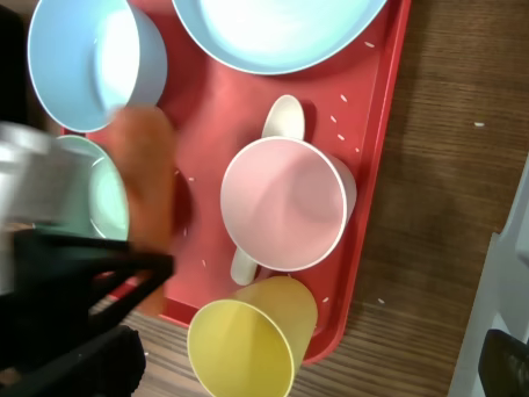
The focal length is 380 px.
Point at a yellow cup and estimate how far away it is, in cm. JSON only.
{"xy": [249, 332], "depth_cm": 29.6}
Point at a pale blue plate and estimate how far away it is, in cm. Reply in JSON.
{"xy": [270, 36], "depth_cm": 28.2}
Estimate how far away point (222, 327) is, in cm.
26.8
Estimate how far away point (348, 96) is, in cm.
27.2
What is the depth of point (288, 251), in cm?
24.3
